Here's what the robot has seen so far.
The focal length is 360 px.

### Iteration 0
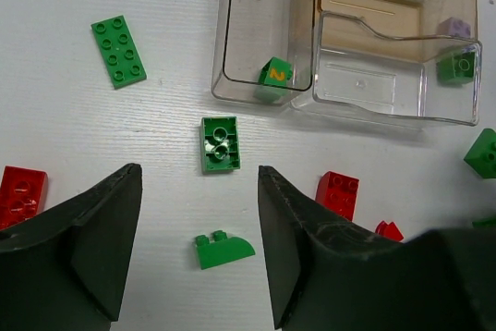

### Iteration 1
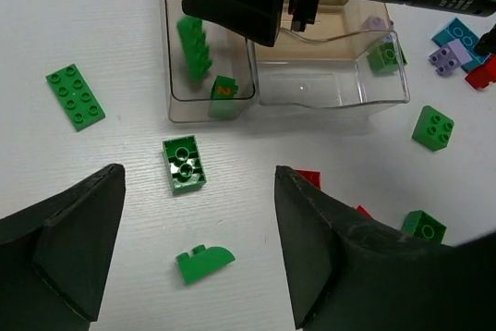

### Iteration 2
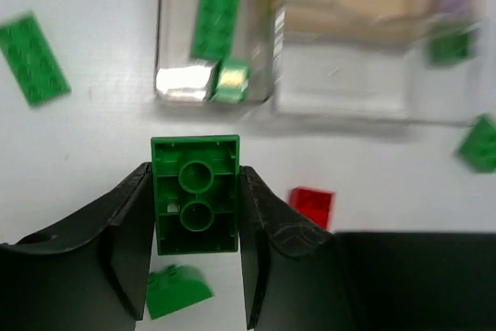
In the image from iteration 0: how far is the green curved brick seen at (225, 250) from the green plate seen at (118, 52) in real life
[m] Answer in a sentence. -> Measured point to point, the green plate seen at (118, 52) and the green curved brick seen at (225, 250) are 0.201 m apart.
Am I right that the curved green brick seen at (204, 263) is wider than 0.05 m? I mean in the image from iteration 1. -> no
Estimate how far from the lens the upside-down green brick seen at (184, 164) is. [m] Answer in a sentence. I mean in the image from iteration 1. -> The distance from the camera to the upside-down green brick seen at (184, 164) is 0.343 m.
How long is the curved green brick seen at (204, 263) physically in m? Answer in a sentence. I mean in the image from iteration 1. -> In real life, the curved green brick seen at (204, 263) is about 0.045 m long.
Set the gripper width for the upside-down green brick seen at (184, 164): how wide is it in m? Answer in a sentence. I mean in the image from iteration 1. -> The upside-down green brick seen at (184, 164) is approximately 0.032 m in width.
